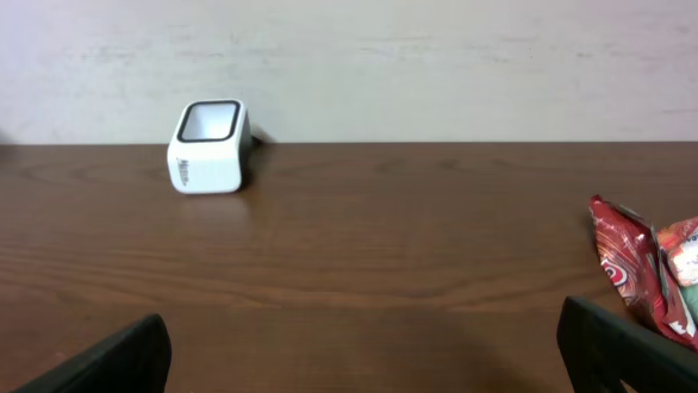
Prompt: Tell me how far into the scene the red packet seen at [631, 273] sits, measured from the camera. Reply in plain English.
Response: 32.3 cm.

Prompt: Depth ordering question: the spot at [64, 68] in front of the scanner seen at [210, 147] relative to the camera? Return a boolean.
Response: false

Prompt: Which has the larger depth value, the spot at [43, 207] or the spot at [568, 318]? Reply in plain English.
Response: The spot at [43, 207] is the more distant one.

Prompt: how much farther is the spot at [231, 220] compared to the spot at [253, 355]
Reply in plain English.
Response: Depth difference is 15.2 cm.

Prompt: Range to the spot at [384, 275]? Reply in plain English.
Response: 35.4 cm or so.

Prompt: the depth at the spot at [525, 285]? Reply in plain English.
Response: Its depth is about 33.6 cm.

